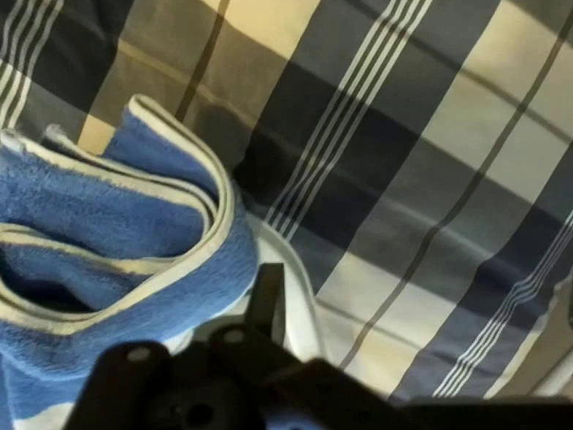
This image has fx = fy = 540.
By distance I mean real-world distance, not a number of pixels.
The distance of pixel [449, 379] from pixel [340, 162] is about 353 millimeters.
Seen from the camera, pixel [114, 309] lies at a depth of 322 millimeters.
The image puts pixel [0, 222] at a depth of 349 millimeters.
When pixel [344, 12] and pixel [449, 379] are compared by distance to the camera, the closer is pixel [344, 12].
The image puts pixel [360, 101] at a depth of 544 millimeters.
